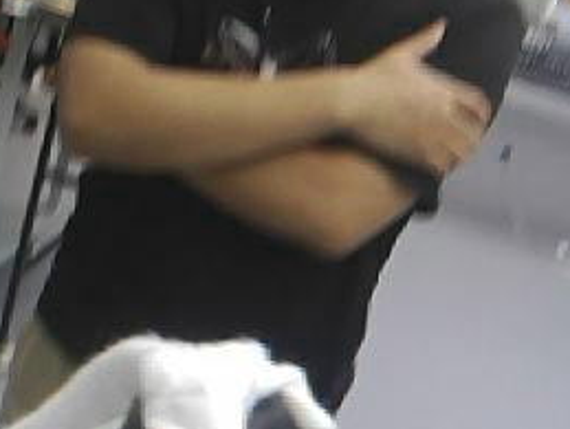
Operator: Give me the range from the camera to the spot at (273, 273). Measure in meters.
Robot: The camera is 1.054 meters from the spot at (273, 273).
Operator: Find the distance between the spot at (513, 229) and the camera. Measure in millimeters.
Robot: 5007 millimeters or so.
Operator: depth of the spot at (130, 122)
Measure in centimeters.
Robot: Its depth is about 91.2 centimeters.
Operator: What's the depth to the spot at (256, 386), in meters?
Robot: Depth: 0.117 meters.
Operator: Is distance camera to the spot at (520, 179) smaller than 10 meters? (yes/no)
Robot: yes
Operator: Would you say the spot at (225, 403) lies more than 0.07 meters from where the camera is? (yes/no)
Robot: yes
